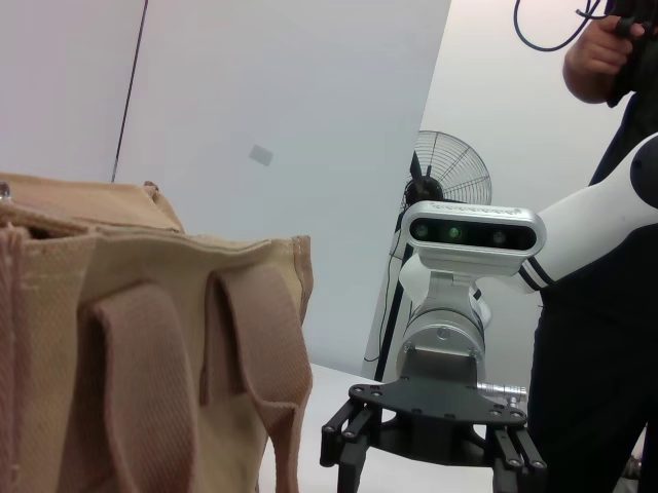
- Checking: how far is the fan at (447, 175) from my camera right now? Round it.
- approx. 2.5 metres
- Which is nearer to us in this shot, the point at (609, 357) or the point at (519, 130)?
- the point at (609, 357)
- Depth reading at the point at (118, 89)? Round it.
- approx. 0.8 metres
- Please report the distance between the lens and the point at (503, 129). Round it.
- approx. 2.4 metres
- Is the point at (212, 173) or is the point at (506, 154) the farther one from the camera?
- the point at (506, 154)
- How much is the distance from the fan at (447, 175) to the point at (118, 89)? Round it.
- approx. 1.8 metres
